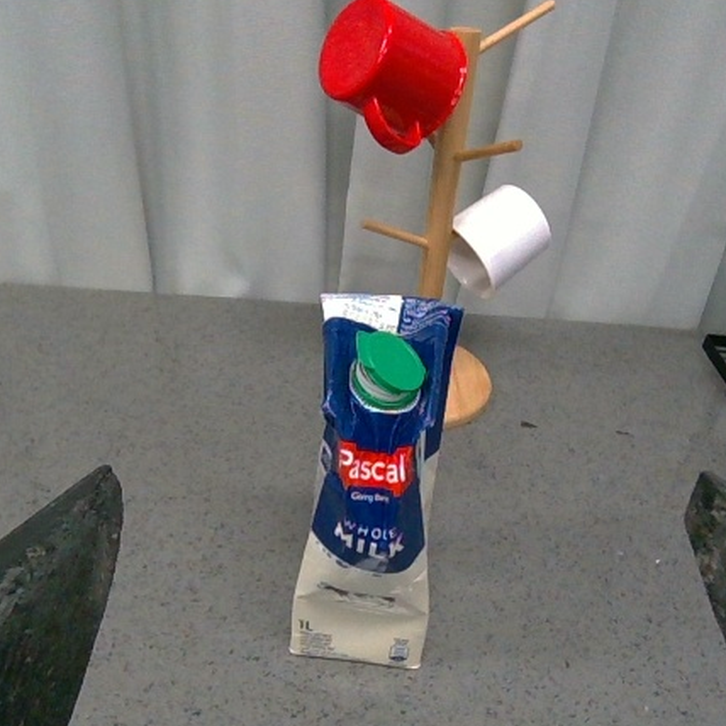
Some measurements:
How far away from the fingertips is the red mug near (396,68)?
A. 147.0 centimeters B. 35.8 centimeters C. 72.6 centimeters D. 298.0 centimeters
B
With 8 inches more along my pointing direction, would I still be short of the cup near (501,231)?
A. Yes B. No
A
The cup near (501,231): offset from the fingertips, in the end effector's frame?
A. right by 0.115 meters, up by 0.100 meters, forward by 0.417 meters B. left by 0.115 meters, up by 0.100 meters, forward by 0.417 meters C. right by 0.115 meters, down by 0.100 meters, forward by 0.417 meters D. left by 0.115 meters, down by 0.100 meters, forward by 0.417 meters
C
